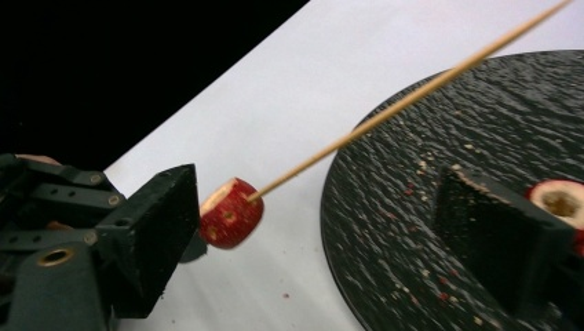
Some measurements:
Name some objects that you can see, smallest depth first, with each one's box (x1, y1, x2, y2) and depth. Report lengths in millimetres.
- red apple piece: [200, 177, 264, 250], 130 mm
- red apple piece: [526, 179, 584, 257], 131 mm
- black round plate: [321, 50, 584, 331], 182 mm

